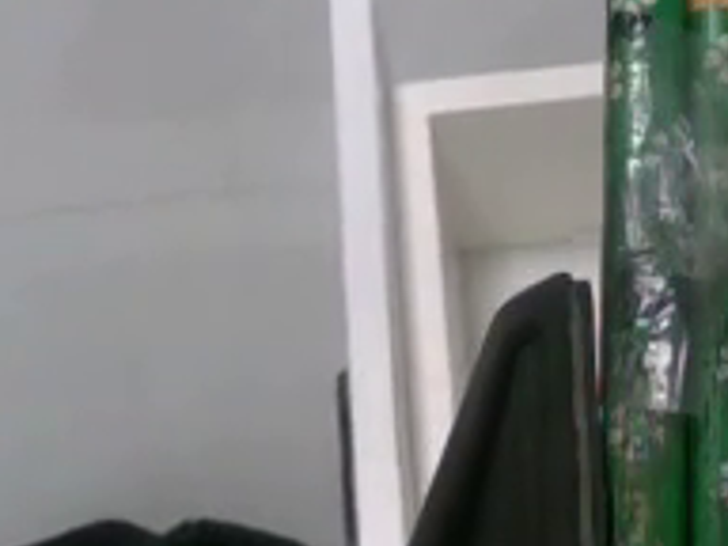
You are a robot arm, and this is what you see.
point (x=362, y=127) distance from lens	0.55 m
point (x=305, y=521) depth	1.08 m
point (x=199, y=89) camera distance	1.30 m
